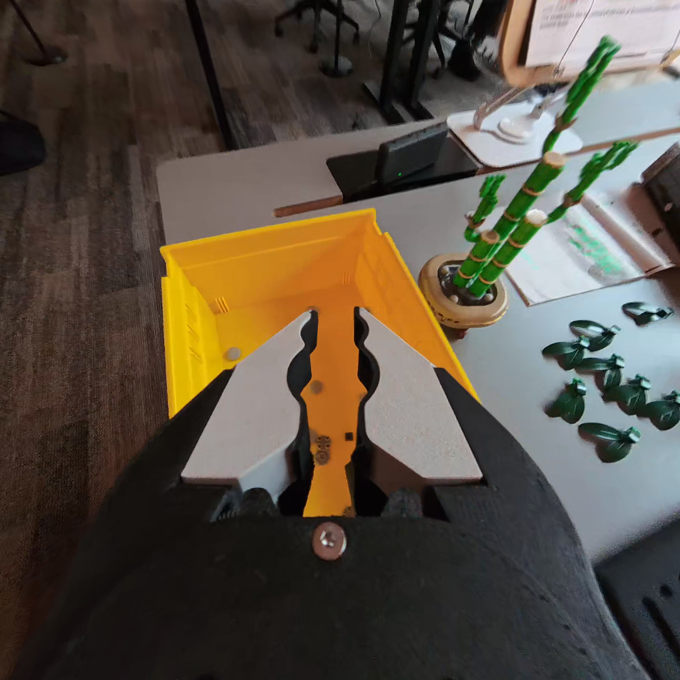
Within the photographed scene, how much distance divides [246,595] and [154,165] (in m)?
2.030

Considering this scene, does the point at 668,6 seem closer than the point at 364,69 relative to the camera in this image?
Yes

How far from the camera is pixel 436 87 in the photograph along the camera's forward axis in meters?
2.058

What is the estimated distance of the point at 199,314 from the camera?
0.981 ft

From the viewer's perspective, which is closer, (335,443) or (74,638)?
(74,638)

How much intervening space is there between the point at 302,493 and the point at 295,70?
2762 millimetres

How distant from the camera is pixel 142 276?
1.227 m

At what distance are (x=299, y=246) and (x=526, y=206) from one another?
21.0 cm

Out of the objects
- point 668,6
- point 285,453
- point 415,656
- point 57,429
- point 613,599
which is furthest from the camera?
point 57,429

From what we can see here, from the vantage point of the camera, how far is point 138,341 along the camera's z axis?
1.093 meters

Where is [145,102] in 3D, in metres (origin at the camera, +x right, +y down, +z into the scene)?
(-1.212, -1.483, 1.795)

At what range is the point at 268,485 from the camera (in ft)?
0.227

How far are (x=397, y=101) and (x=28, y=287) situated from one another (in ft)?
7.562

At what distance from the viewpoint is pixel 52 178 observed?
145.7 cm

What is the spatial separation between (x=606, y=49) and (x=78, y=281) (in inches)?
63.49

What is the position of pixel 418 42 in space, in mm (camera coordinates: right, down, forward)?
(468, -1759, 1707)

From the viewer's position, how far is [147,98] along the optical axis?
1814 millimetres

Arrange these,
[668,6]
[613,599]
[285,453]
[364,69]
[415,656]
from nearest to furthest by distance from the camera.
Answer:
[415,656] < [285,453] < [613,599] < [668,6] < [364,69]

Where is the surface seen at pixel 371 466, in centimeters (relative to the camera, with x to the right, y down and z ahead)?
(0.8, 3.1, 7.3)

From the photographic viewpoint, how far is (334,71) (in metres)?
2.046

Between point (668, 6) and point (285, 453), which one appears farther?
point (668, 6)

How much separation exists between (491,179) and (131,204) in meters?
1.728

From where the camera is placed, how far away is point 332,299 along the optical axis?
36.8 centimetres
